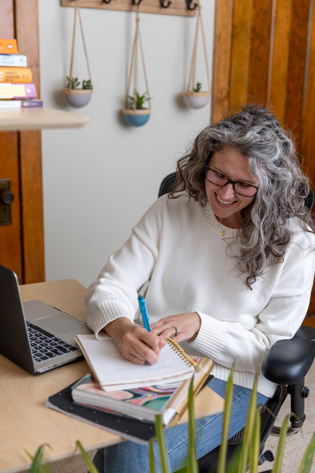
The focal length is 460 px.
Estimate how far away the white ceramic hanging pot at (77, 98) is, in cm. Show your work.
Endpoints: (62, 91), (91, 93)
Real span ≈ 13.2 cm
Span in the image = √((91 − 62)² + (93 − 91)²) = 29 px
Depth = focal length × real span ÷ span in the image = 460 × 13.2 ÷ 29 = 209.4 cm
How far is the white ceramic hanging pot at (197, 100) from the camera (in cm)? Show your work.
Endpoints: (182, 94), (209, 94)
Real span ≈ 13.6 cm
Span in the image = 209 − 182 = 27 px
Depth = focal length × real span ÷ span in the image = 460 × 13.6 ÷ 27 = 231.7 cm
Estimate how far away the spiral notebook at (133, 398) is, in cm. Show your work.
Endpoints: (71, 395), (209, 374)
Real span ≈ 27.1 cm
Span in the image = √((209 − 71)² + (395 − 374)²) = 140 px
Depth = focal length × real span ÷ span in the image = 460 × 27.1 ÷ 140 = 89.0 cm
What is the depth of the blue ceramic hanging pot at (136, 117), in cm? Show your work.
Endpoints: (122, 112), (150, 111)
Real span ≈ 13.8 cm
Span in the image = √((150 − 122)² + (112 − 111)²) = 28 px
Depth = focal length × real span ÷ span in the image = 460 × 13.8 ÷ 28 = 226.7 cm
